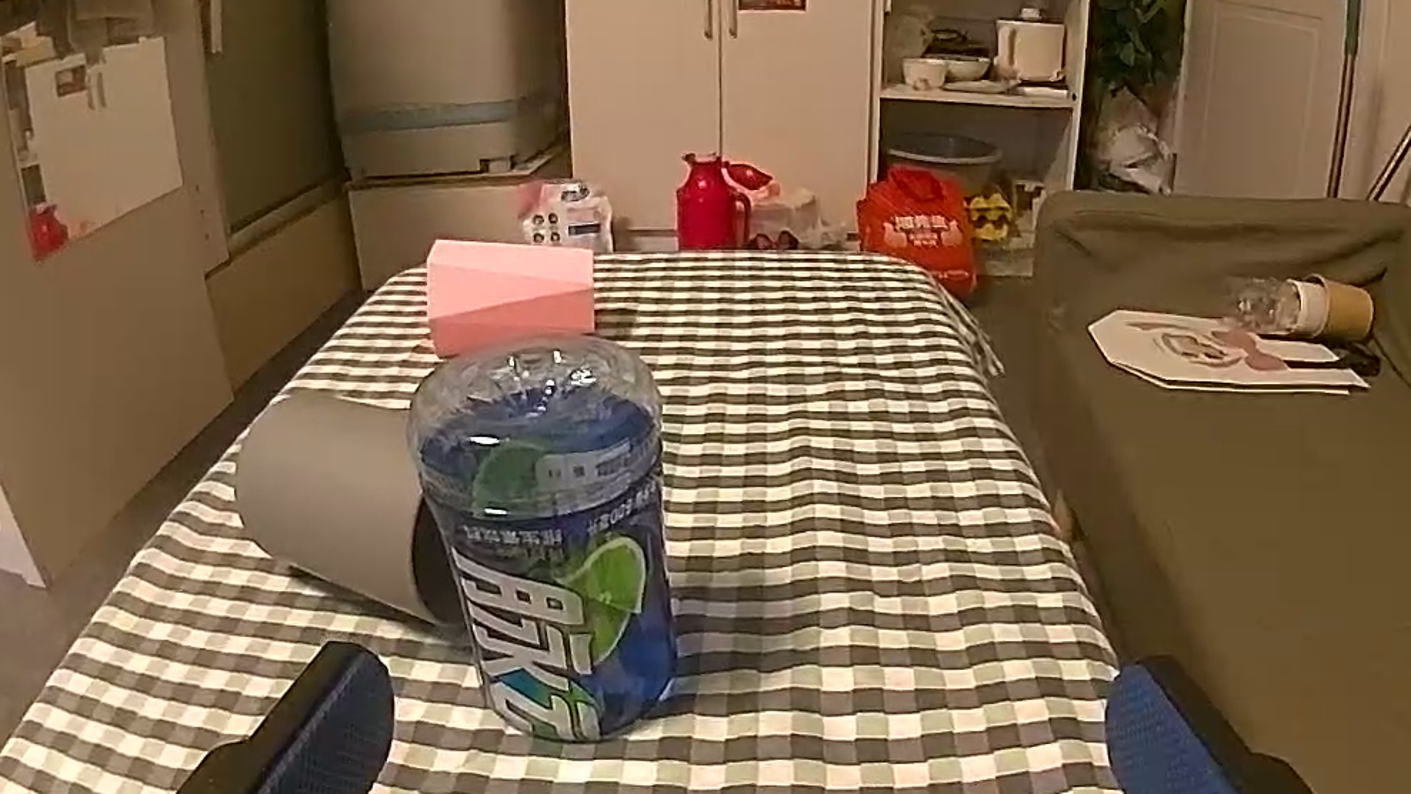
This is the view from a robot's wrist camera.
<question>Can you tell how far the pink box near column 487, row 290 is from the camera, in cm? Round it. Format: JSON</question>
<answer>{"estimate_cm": 47}</answer>
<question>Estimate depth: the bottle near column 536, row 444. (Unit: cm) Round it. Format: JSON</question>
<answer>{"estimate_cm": 22}</answer>
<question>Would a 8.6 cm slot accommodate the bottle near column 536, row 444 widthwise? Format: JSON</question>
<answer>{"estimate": true}</answer>
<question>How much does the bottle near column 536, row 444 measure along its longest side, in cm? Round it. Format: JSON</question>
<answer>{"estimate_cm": 12}</answer>
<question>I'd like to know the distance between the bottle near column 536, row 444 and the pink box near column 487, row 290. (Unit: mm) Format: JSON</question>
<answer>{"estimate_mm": 277}</answer>
